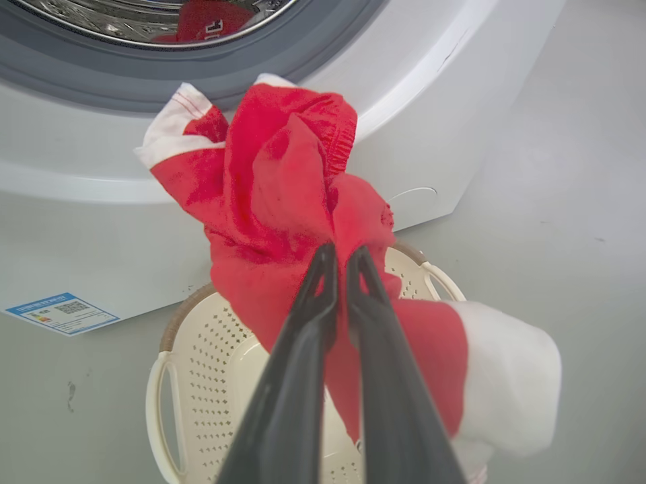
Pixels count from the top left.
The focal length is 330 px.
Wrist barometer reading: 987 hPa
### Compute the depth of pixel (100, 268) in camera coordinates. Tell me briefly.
Estimated at 37.0 cm.

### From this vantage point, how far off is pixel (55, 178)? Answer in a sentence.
Its depth is about 27.6 cm.

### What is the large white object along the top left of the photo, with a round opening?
A washing machine

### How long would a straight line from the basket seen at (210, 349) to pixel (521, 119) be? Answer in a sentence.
It comes to 77.8 cm.

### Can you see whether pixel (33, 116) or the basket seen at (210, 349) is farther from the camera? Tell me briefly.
The basket seen at (210, 349).

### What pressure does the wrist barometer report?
987 hPa

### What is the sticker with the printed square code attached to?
The sticker is on the front of the washing machine.

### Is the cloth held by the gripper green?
No, the cloth held by the gripper is red and white.

